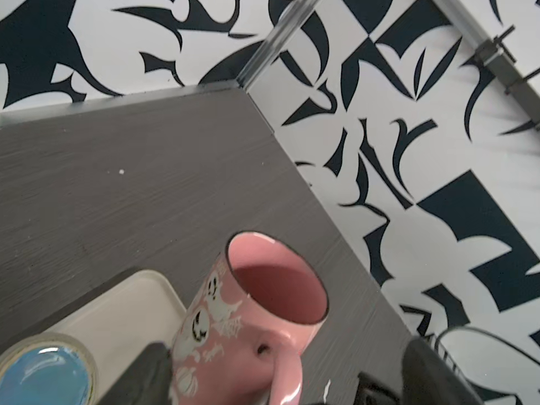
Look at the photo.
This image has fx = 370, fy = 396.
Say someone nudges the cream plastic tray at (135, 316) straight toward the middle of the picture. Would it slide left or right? right
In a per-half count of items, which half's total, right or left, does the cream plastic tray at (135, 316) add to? left
